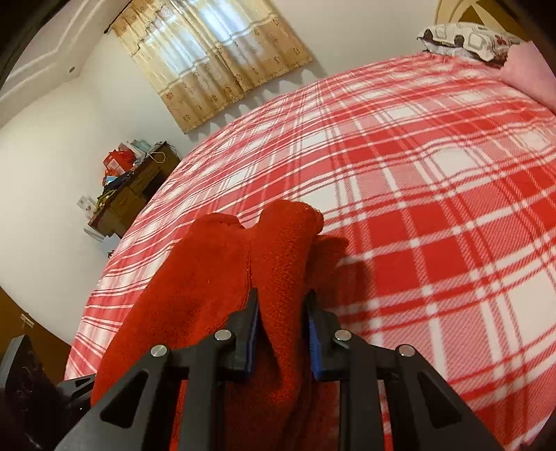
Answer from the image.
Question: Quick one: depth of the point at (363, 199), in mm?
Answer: 195 mm

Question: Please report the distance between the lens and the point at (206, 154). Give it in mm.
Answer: 794 mm

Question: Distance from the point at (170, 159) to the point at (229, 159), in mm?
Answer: 2221 mm

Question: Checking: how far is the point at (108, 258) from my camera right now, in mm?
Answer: 1800 mm

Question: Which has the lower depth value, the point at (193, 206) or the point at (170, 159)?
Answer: The point at (193, 206)

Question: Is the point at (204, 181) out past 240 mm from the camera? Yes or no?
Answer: Yes

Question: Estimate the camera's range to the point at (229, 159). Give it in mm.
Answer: 542 mm

